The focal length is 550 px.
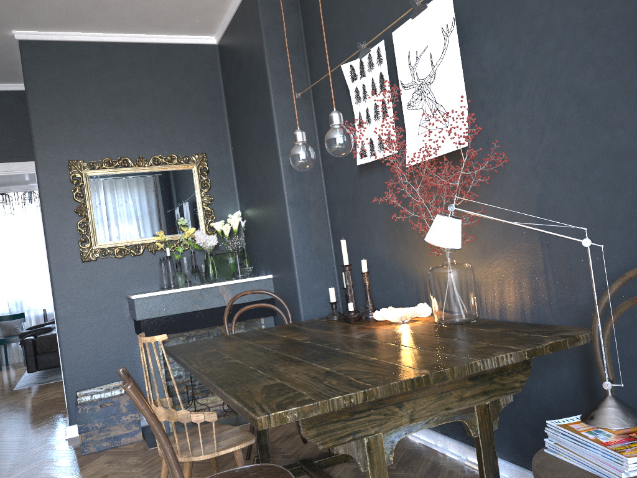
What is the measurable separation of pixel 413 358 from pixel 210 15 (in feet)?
11.5

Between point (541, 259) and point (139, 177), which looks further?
point (139, 177)

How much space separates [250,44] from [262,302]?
1.84 m

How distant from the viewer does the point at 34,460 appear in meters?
3.58

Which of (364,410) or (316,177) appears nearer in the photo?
(364,410)

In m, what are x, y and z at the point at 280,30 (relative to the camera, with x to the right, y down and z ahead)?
(-0.25, -1.46, 3.70)

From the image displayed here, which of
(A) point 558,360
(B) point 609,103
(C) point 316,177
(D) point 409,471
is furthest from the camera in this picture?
(C) point 316,177

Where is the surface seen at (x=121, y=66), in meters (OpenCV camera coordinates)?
(-1.55, -1.43, 4.35)

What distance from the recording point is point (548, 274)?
2.05 m

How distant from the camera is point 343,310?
3736 millimetres

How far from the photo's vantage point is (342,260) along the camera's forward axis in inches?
144

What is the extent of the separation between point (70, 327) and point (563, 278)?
11.4ft

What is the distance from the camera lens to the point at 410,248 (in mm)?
2876

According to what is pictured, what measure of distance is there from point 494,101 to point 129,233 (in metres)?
3.04

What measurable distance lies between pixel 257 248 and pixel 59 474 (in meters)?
2.01

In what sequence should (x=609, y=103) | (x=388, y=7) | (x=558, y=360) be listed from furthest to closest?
(x=388, y=7) > (x=558, y=360) > (x=609, y=103)

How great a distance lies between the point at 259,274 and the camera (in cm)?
439

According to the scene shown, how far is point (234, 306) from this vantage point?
3983 millimetres

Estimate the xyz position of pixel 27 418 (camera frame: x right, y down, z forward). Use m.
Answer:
(-2.55, 1.49, 4.83)

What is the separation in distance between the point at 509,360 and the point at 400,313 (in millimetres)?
854

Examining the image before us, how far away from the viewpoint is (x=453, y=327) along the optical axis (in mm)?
2125

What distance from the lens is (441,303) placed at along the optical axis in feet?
6.99

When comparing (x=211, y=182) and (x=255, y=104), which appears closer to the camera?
(x=255, y=104)
